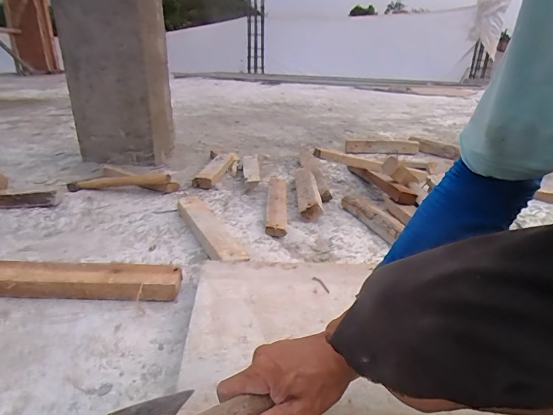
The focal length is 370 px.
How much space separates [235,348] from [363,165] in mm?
818

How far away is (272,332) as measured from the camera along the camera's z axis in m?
0.558

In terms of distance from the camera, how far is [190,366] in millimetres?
498

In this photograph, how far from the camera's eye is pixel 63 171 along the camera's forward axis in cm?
127.5

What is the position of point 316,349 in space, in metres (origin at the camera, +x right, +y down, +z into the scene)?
(0.039, 0.140, 0.360)

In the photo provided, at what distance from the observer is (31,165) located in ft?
4.644

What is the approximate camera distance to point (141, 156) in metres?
1.310

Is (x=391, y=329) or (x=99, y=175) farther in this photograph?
(x=99, y=175)

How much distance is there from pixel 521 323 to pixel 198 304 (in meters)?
0.466

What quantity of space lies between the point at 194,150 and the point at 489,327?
4.794 ft

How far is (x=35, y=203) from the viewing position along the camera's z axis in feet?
3.325

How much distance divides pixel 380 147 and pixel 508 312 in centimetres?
144.3

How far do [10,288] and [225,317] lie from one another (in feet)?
1.318

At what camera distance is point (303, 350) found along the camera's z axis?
0.362 metres

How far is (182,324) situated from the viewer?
631mm

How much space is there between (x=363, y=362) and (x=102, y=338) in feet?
1.531

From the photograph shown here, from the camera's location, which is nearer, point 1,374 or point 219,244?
point 1,374

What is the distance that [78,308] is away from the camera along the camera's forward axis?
644 mm

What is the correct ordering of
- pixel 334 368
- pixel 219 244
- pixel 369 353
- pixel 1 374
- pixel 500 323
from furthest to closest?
pixel 219 244 → pixel 1 374 → pixel 334 368 → pixel 369 353 → pixel 500 323

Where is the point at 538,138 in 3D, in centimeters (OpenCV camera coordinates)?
(21.7, -5.7, 30.3)

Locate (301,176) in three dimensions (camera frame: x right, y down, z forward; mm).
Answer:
(81, -100, 1177)

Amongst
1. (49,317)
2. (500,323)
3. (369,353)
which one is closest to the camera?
(500,323)

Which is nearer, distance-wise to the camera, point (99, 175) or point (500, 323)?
point (500, 323)
